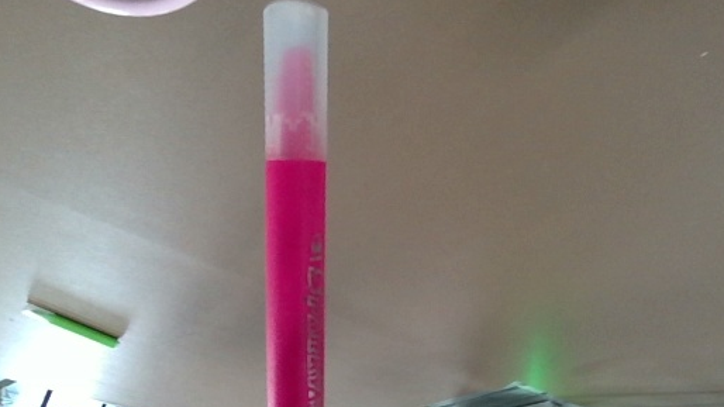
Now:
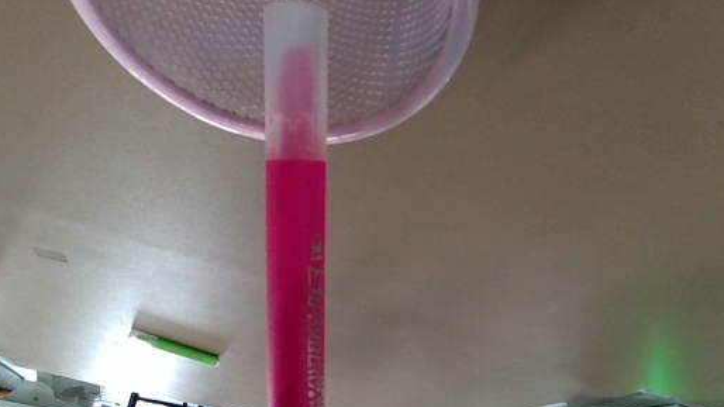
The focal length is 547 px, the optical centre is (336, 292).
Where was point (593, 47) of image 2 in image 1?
[419, 2]
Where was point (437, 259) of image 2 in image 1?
hidden
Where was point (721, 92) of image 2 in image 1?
[526, 56]
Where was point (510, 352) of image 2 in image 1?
[395, 337]
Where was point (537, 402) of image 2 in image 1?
[427, 397]
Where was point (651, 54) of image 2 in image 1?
[465, 13]
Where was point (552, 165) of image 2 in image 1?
[403, 123]
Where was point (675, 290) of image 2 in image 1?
[526, 266]
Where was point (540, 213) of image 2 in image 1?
[399, 175]
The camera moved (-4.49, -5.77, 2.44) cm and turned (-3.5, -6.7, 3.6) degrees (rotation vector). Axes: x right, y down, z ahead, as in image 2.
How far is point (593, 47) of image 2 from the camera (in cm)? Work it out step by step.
In image 1: (419, 2)
Lens distortion: small
With the camera's turn undone = (419, 2) rotated by (3.5, 6.7, -3.6) degrees = (469, -57)
Shift in x = 469 - 593 = -124 px
Pixels from centre = 469 - 336 = 133 px
Depth = (focal length · move right - pixels from centre · move ahead) / shift = (547 · (-4.49) - 133 · 2.44) / (-124) = (-2456.03 - 324.52) / (-124) = -2780.55 / (-124) = 22.4 cm
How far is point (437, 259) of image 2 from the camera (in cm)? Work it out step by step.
In image 1: hidden, so can't triangulate
Depth by eye ≈ 41.1 cm
